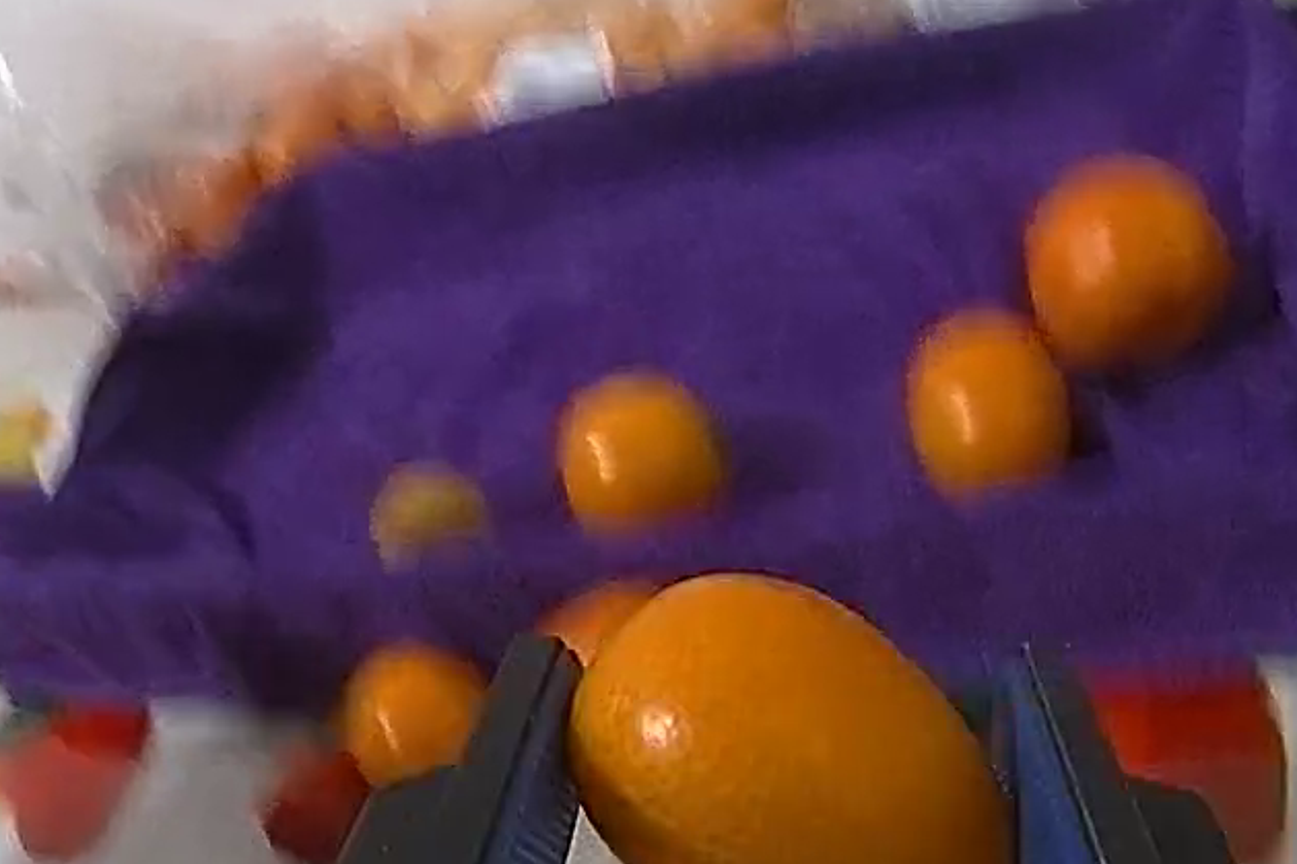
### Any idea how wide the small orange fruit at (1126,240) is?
approx. 4.3 cm

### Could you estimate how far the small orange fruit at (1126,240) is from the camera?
approx. 25.0 cm

